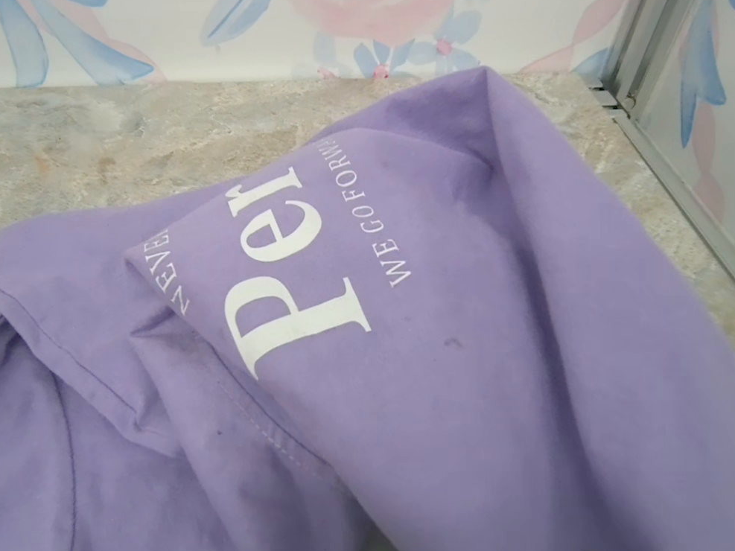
So how far away from us is the spot at pixel 637,543 in this picture? In cm, please.
Answer:
13.9
Which is closer: the spot at pixel 635,485, the spot at pixel 434,348?
Answer:
spot at pixel 635,485
Work out how far the spot at pixel 208,265 is from the camera's viewpoint. In cm, please.
Answer:
19.2
Is the spot at pixel 189,137 out past 52 centimeters from the camera? Write 1 for yes and 0 for no.
Answer:
0
Can you tell how far the spot at pixel 693,396 is from the camera? In cm, please.
Answer:
15.7
For this image, determine the depth of the spot at pixel 69,540. In cm, please.
Answer:
17.4
